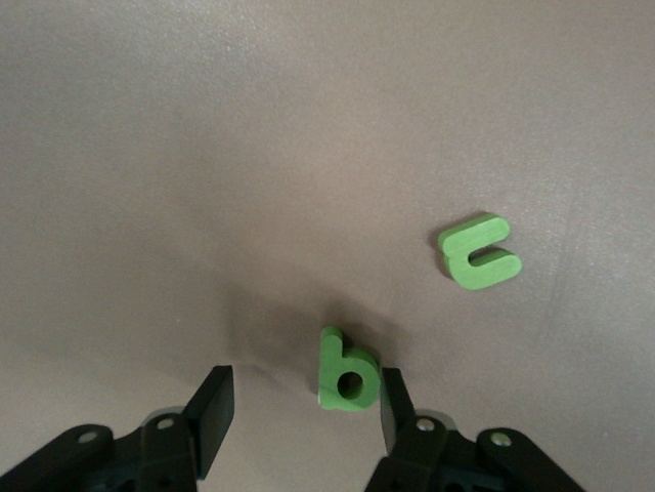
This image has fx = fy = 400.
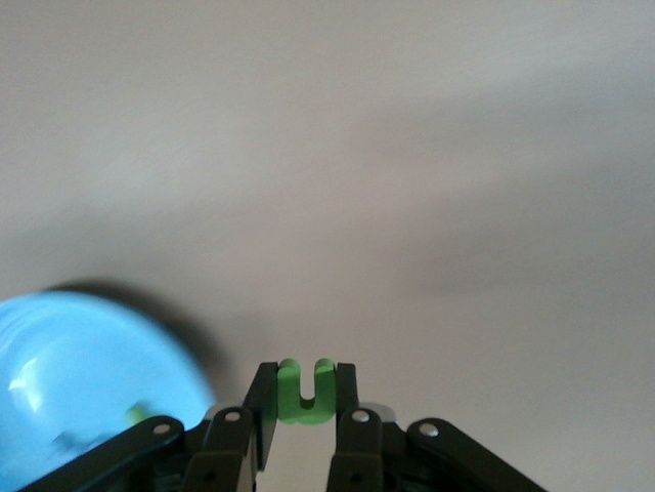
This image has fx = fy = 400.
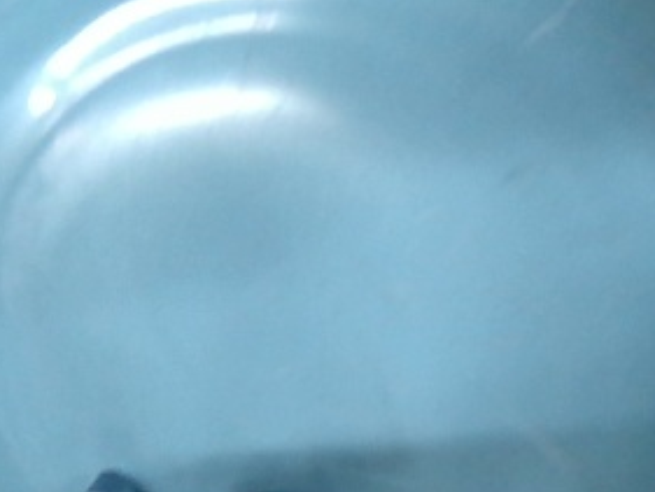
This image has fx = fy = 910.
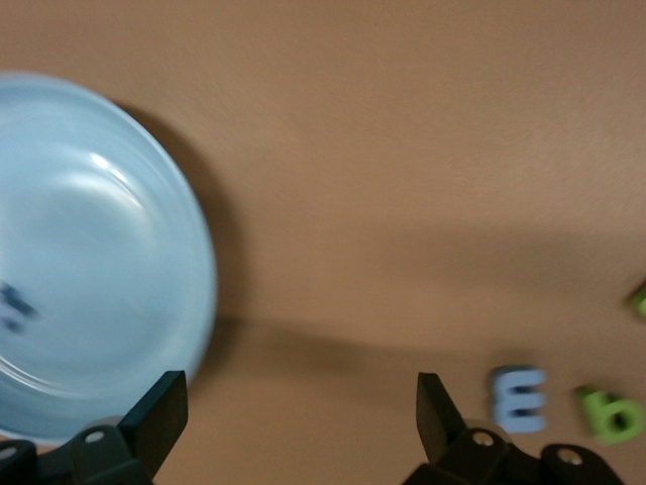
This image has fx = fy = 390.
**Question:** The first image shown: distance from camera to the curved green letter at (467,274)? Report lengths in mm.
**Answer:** It's about 141 mm away.

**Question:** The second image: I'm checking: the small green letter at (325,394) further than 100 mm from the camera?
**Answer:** yes

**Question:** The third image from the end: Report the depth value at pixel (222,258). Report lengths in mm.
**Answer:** The camera is 266 mm from pixel (222,258).

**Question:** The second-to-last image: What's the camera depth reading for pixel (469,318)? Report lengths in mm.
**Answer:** Around 155 mm.

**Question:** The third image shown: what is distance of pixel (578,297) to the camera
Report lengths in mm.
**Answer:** Maybe 151 mm.

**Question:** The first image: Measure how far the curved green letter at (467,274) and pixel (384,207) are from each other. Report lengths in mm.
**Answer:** I get 38 mm.

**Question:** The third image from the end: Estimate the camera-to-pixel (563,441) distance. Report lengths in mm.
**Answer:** 292 mm, roughly.

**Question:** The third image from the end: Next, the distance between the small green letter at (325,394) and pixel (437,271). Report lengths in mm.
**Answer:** Roughly 140 mm.

